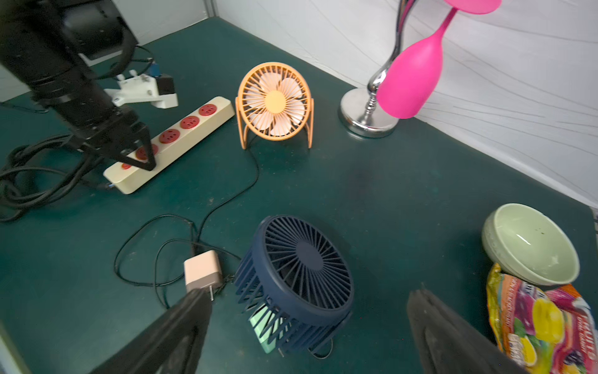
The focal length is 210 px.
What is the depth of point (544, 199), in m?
0.46
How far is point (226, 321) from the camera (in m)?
0.28
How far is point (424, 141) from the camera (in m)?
0.52
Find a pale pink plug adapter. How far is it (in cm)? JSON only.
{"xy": [202, 266], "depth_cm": 29.4}
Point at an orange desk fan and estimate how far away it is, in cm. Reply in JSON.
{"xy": [275, 102], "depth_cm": 39.6}
